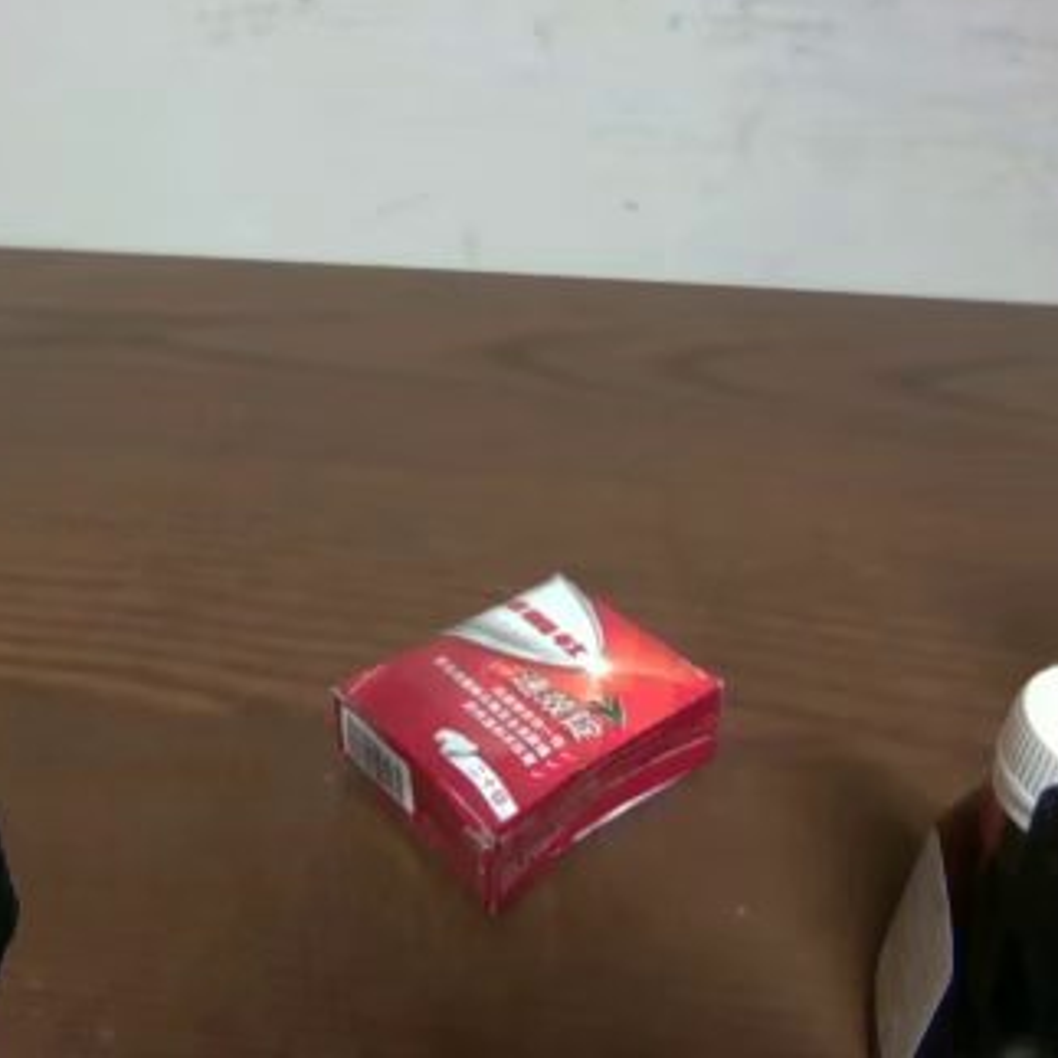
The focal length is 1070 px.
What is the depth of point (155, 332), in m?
0.56
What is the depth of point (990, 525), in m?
0.42
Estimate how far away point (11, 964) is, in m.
0.26
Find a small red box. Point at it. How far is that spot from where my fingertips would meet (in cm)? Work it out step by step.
Where the fingertips would meet: pixel (479, 848), depth ≈ 9.5 cm
Small red box: pixel (522, 728), depth ≈ 27.9 cm
Ahead = object depth - fingertip depth = 27.9 - 9.5 = 18.4 cm
Right of the fingertips ≈ 0.9 cm
Down from the fingertips ≈ 3.4 cm
Distance = √(ahead² + right² + down²) = √(18.4² + 0.9² + 3.4²) = 18.7 cm
